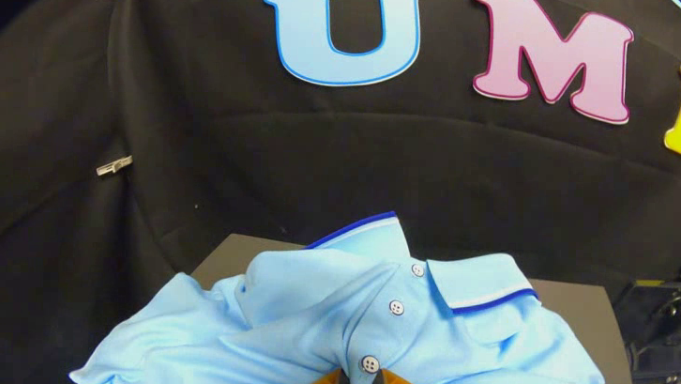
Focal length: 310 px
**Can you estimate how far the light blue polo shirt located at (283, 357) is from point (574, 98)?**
71.3 cm

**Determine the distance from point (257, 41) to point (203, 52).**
14.5 cm

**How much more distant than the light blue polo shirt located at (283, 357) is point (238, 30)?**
43.3 cm

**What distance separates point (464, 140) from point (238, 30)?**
56.7 cm

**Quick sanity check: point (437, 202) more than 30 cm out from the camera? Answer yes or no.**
yes

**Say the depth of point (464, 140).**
60.5 cm

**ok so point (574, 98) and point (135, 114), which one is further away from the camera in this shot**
point (135, 114)

